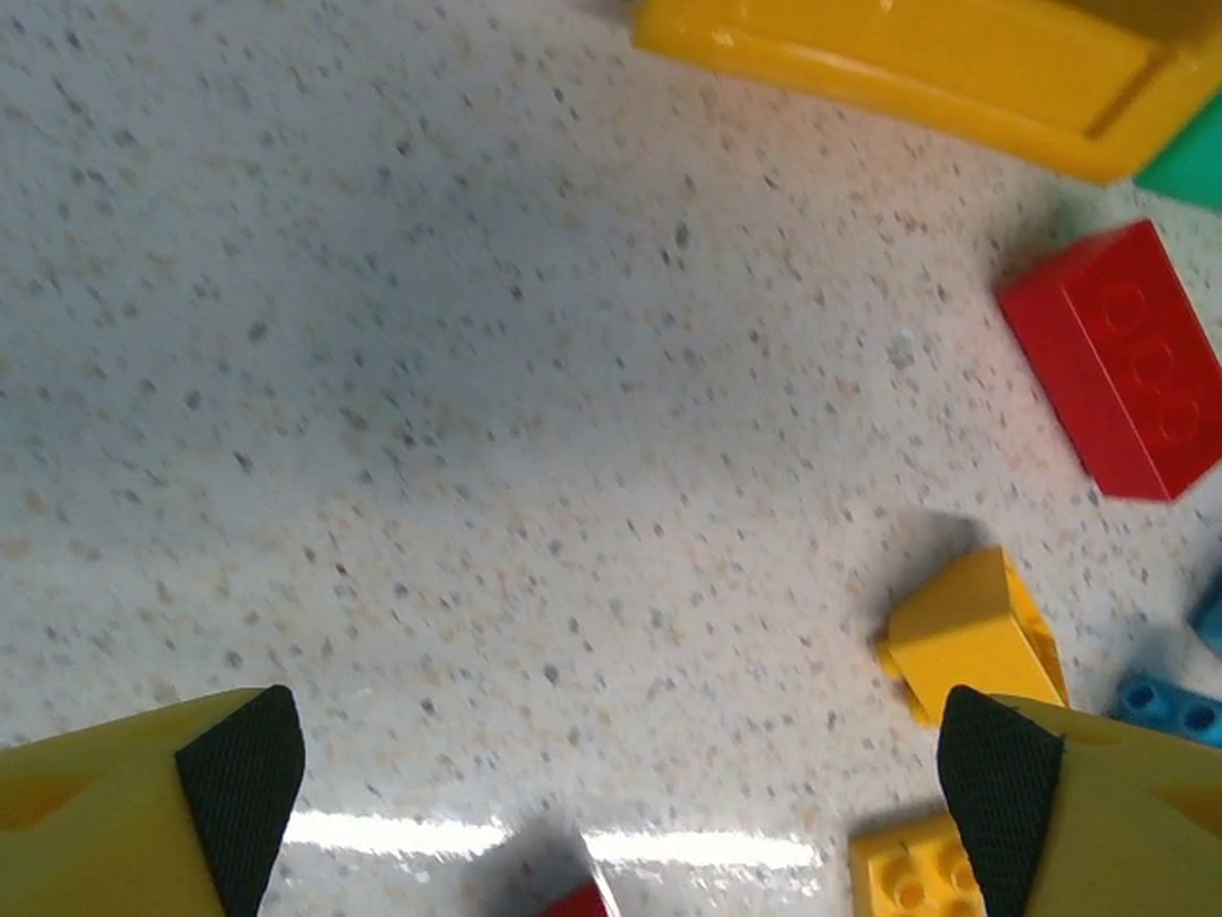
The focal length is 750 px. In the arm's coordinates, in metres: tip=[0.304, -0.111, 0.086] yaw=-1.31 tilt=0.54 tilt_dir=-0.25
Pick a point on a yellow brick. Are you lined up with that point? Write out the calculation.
Yellow brick: at (974, 631)
Where the gripper would land: (528, 608)
Error right in the image ≈ 0.096 m
Error up in the image ≈ -0.005 m
Image right, in the arm's axes = (cos(yaw), sin(yaw)) = (cos(-1.31), sin(-1.31)) = (0.258, -0.966)
Image up, in the arm's axes = (-sin(yaw), cos(yaw)) = (0.966, 0.258)
Move = error right * image right + error up * image up = 0.096 * (0.258, -0.966) + (-0.005) * (0.966, 0.258) = (0.020, -0.094) m
Target = tip + move = (0.304, -0.111) + (0.020, -0.094) = (0.324, -0.205) m
Length of the move = sqrt(0.020^2 + (-0.094)^2) = 0.096 m
Lined up (within 0.02 m)? 0.096 >= 0.02, so no
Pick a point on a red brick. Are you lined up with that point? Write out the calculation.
Red brick: at (1117, 354)
Where the gripper would land: (528, 608)
Error right in the image ≈ 0.139 m
Error up in the image ≈ 0.059 m
Image right, in the arm's axes = (cos(yaw), sin(yaw)) = (cos(-1.31), sin(-1.31)) = (0.258, -0.966)
Image up, in the arm's axes = (-sin(yaw), cos(yaw)) = (0.966, 0.258)
Move = error right * image right + error up * image up = 0.139 * (0.258, -0.966) + 0.059 * (0.966, 0.258) = (0.093, -0.119) m
Target = tip + move = (0.304, -0.111) + (0.093, -0.119) = (0.397, -0.230) m
Length of the move = sqrt(0.093^2 + (-0.119)^2) = 0.151 m
Lined up (within 0.02 m)? 0.151 >= 0.02, so no
